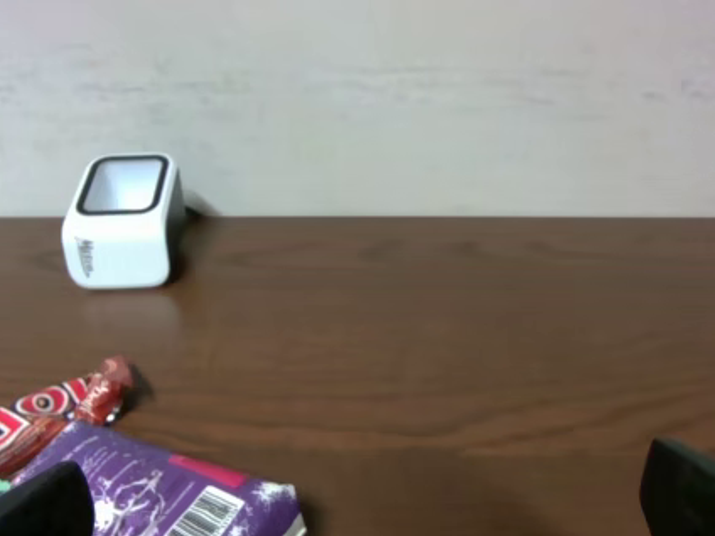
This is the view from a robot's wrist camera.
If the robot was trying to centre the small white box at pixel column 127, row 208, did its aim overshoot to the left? No
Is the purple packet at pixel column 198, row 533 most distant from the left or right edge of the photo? Right
